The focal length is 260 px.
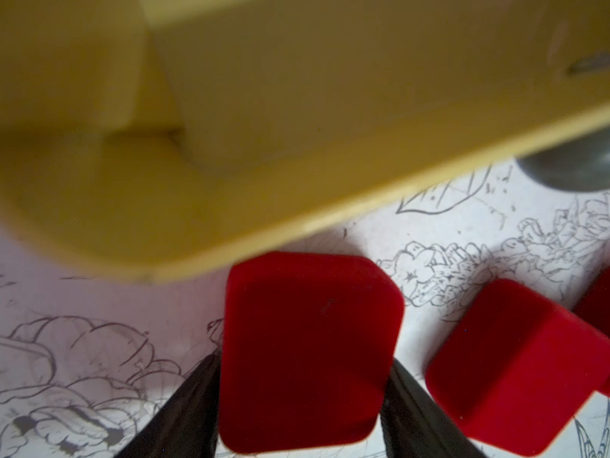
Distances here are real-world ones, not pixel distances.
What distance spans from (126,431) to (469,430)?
13.0cm

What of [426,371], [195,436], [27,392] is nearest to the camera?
[195,436]

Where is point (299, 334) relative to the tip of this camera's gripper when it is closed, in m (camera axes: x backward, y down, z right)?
(0.025, -0.022, -0.001)

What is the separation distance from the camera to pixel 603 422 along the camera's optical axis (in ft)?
0.513

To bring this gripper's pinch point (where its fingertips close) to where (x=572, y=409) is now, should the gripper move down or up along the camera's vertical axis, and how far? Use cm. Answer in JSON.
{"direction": "down", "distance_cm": 1.7}

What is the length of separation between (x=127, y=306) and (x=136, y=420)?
4.7 cm

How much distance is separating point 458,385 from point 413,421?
0.042 m

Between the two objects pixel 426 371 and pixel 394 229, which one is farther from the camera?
pixel 426 371

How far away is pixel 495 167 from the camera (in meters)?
0.094

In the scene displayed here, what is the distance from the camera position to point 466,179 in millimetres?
93

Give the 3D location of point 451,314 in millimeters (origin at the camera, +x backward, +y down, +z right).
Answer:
(-110, 34, 62)

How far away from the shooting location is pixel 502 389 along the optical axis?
0.308 feet

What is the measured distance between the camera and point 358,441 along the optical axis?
3.29 inches

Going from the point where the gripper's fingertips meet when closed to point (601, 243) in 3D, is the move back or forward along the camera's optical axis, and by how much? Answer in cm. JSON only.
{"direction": "forward", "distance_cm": 1.8}

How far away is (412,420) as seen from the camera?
0.244ft

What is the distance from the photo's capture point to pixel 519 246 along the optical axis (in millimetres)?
107

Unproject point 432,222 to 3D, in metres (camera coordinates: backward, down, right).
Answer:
(-0.096, -0.002, 0.047)

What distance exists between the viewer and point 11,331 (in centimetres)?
8.1

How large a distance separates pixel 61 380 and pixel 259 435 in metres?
0.072

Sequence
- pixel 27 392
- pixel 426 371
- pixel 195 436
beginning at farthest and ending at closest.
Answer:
pixel 426 371, pixel 27 392, pixel 195 436

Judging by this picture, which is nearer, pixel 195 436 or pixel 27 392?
pixel 195 436

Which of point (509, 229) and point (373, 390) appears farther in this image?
point (509, 229)

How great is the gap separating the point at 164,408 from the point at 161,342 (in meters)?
0.027

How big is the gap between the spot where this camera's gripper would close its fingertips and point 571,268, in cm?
12.5

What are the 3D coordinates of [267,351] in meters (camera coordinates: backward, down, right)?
(-0.071, 0.031, -0.010)

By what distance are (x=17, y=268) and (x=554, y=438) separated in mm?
202

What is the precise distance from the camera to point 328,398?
0.077 metres
